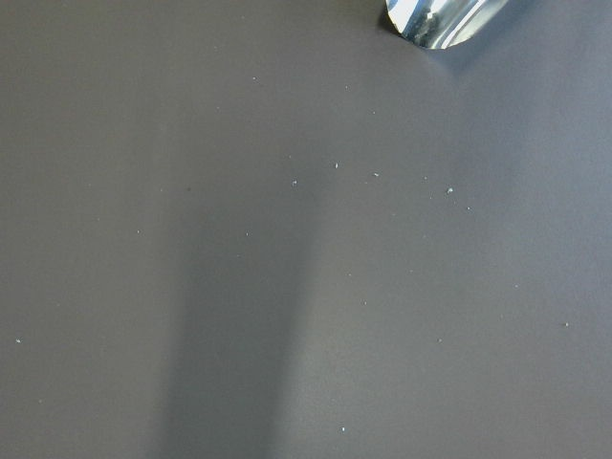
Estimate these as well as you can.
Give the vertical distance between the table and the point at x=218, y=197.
The point at x=218, y=197 is 0 millimeters above the table.
